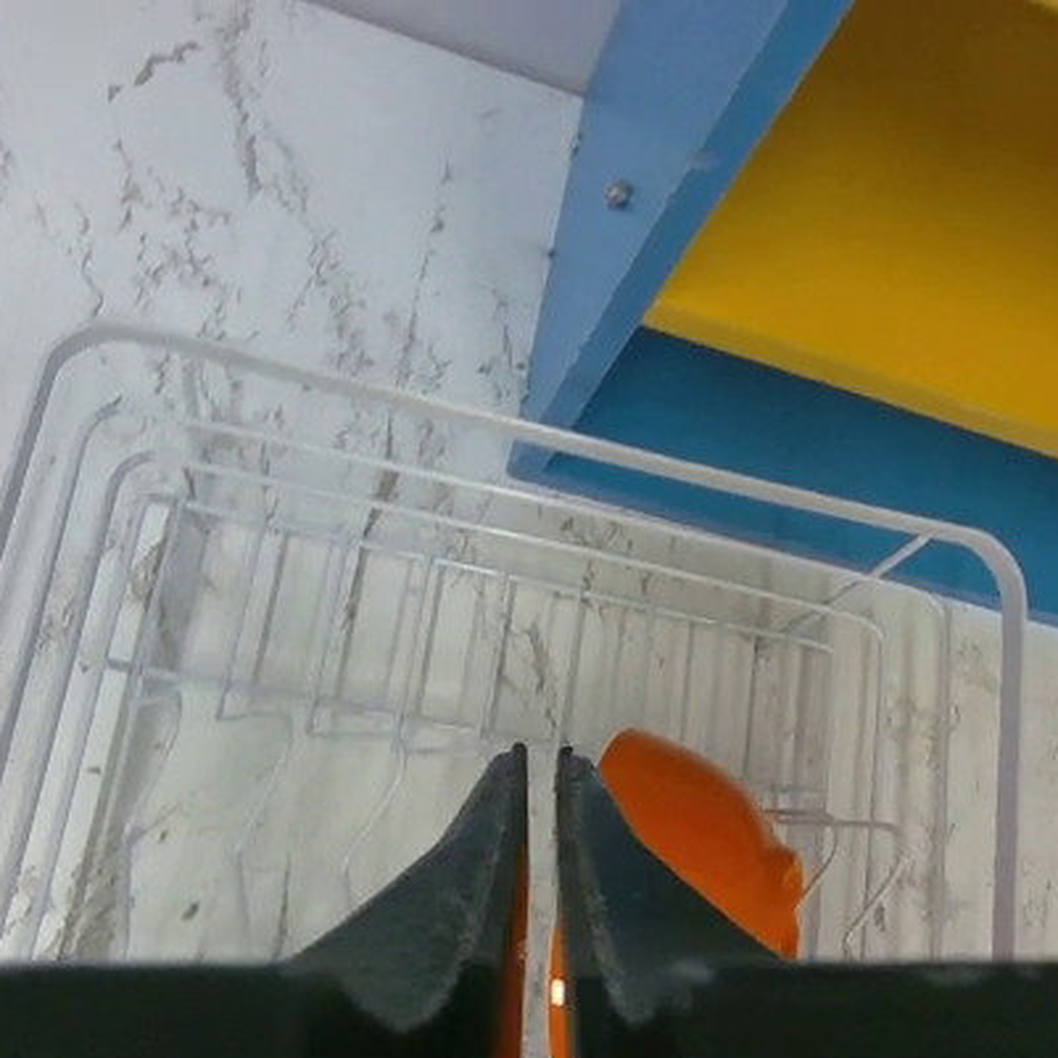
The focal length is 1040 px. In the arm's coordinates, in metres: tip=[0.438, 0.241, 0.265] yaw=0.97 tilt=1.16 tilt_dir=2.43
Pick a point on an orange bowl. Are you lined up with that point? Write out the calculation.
Orange bowl: pixel (705, 840)
Where the gripper would land if it went straight down: (384, 873)
Error right in the picture ≈ 0.078 m
Error up in the picture ≈ 0.003 m
Picture right, in the arm's axes = (cos(yaw), sin(yaw)) = (cos(0.97), sin(0.97)) = (0.565, 0.825)
Picture up, in the arm's axes = (-sin(yaw), cos(yaw)) = (-0.825, 0.565)
Move = error right × picture right + error up × picture up = 0.078 × (0.565, 0.825) + 0.003 × (-0.825, 0.565) = (0.042, 0.066) m
New position = tip + move = (0.438, 0.241) + (0.042, 0.066) = (0.480, 0.307) m
Length of the move = √(0.042² + 0.066²) = 0.078 m
Lined up (within 0.02 m)? 0.078 ≥ 0.02, so no
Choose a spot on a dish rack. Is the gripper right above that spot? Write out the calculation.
Dish rack: pixel (378, 621)
Where the gripper would land if it went straight down: (384, 873)
Error right in the picture ≈ -0.005 m
Error up in the picture ≈ 0.095 m
Picture right, in the arm's axes = (cos(yaw), sin(yaw)) = (cos(0.97), sin(0.97)) = (0.565, 0.825)
Picture up, in the arm's axes = (-sin(yaw), cos(yaw)) = (-0.825, 0.565)
Move = error right × picture right + error up × picture up = -0.005 × (0.565, 0.825) + 0.095 × (-0.825, 0.565) = (-0.081, 0.050) m
New position = tip + move = (0.438, 0.241) + (-0.081, 0.050) = (0.357, 0.291) m
Length of the move = √((-0.081)² + 0.050²) = 0.095 m
Lined up (within 0.02 m)? 0.095 ≥ 0.02, so no
